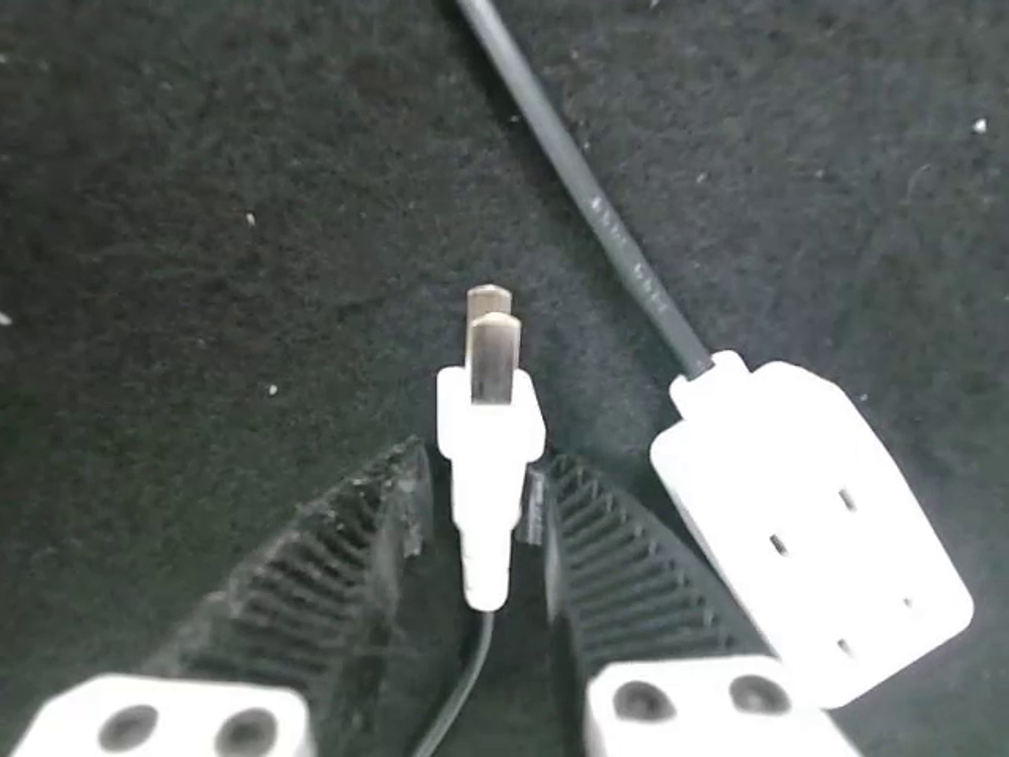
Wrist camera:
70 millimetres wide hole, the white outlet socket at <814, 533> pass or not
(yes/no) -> yes
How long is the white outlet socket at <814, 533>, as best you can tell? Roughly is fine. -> 55 millimetres
